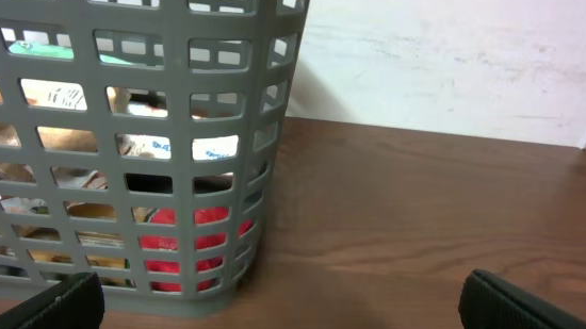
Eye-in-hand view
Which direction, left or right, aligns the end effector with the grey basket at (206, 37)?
Left.
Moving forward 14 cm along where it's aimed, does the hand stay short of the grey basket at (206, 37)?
No.
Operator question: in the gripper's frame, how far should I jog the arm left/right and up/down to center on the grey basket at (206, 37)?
2.9 cm to the left / 6.4 cm up.
